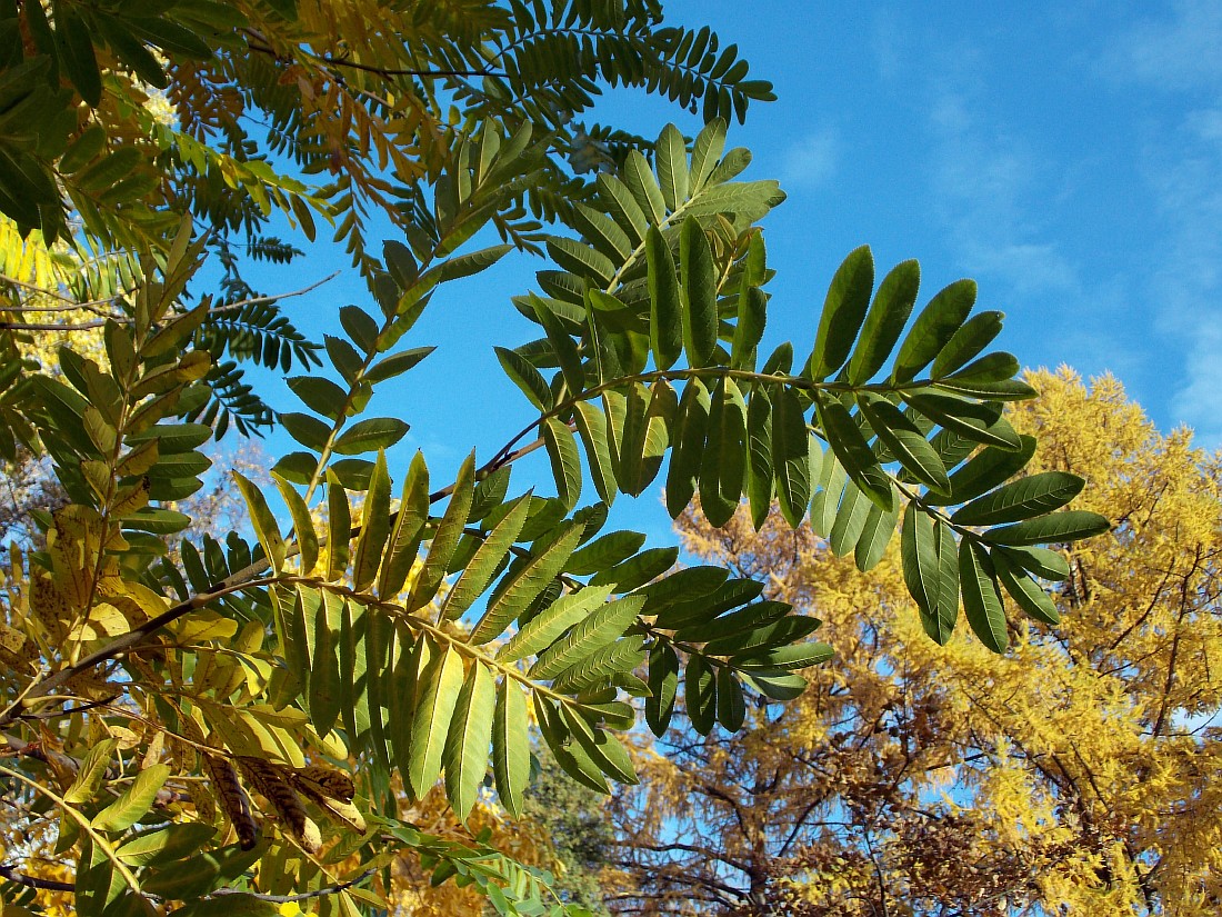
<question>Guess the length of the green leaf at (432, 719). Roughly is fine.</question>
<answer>5 cm.</answer>
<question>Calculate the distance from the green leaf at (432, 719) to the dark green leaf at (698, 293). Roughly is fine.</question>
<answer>17 cm.</answer>
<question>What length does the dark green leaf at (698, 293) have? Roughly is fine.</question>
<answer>5 cm.</answer>
